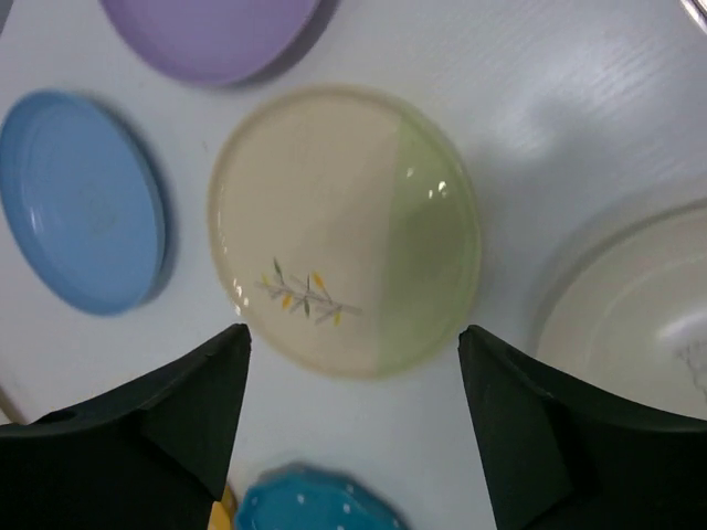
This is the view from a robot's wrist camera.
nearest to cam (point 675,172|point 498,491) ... Point 498,491.
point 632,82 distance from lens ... 0.22 metres.
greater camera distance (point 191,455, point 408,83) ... Point 408,83.
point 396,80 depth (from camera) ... 0.26 metres.
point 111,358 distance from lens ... 0.46 metres.
